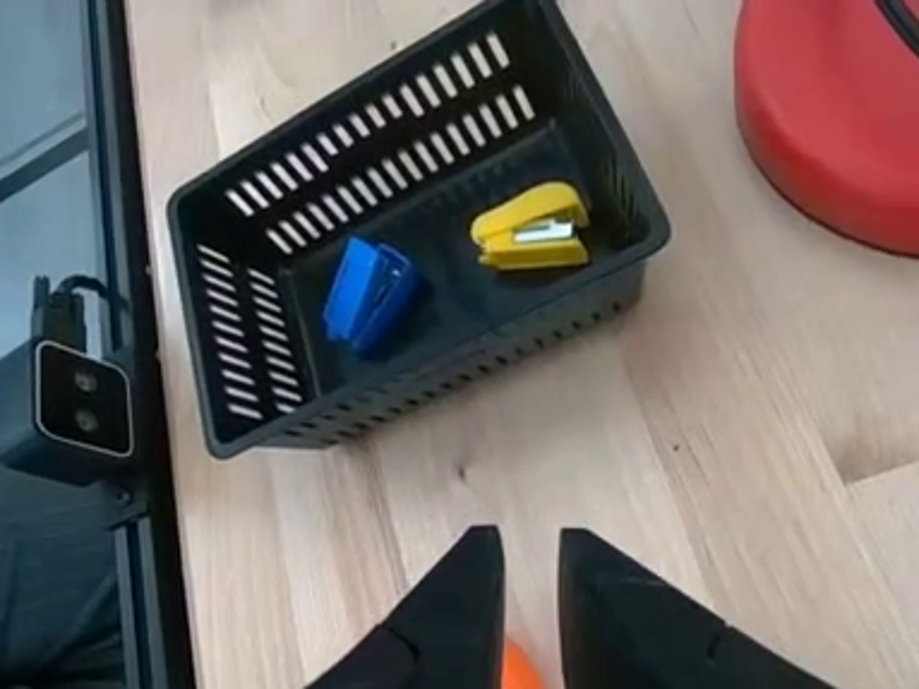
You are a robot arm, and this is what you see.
the basket @ (250,361) offset from the jaw tips along pointing direction: 6.9 in
fingertip distance (the small blue stapler @ (375,291)): 7.6 in
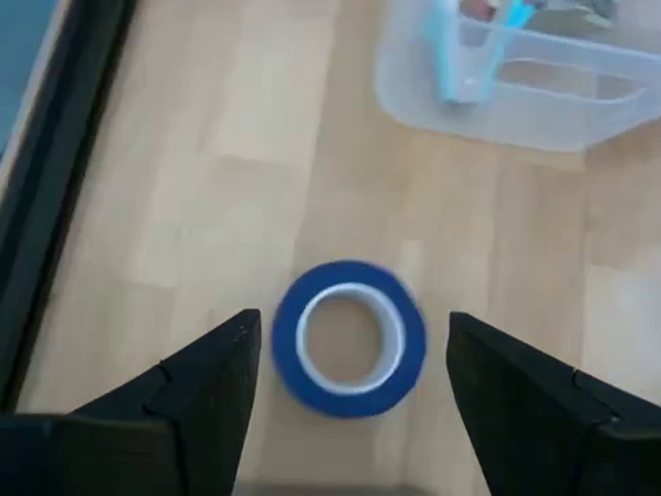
the blue tape roll @ (347,338) offset from the jaw tips along pointing direction: 2.8 in
